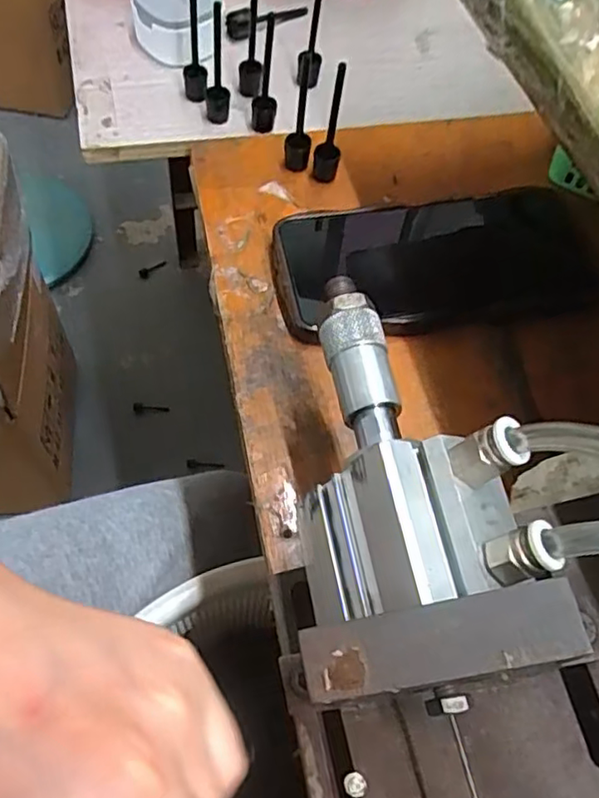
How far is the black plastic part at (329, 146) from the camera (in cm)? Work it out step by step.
Edges: (341, 61), (326, 185)
Physical span ≈ 6.7 cm
Span in pixels = √((341 − 326)² + (185 − 61)²) = 125 px
Focal length ≈ 620 px
Distance = focal length × physical span ÷ span in pixels = 620 × 6.7 ÷ 125 = 33.2 cm
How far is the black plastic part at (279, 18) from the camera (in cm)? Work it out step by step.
Edges: (227, 34), (307, 6)
Physical span ≈ 5.8 cm
Span in pixels = √((307 − 227)² + (34 − 6)²) = 85 px
Distance = focal length × physical span ÷ span in pixels = 620 × 5.8 ÷ 85 = 42.3 cm
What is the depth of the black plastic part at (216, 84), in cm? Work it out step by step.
Edges: (218, 0), (217, 125)
Physical span ≈ 7.3 cm
Span in pixels = √((218 − 217)² + (125 − 0)²) = 125 px
Distance = focal length × physical span ÷ span in pixels = 620 × 7.3 ÷ 125 = 36.2 cm
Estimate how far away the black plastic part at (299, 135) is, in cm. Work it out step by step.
Edges: (302, 54), (302, 173)
Physical span ≈ 6.5 cm
Span in pixels = 173 − 54 = 119 px
Distance = focal length × physical span ÷ span in pixels = 620 × 6.5 ÷ 119 = 33.9 cm
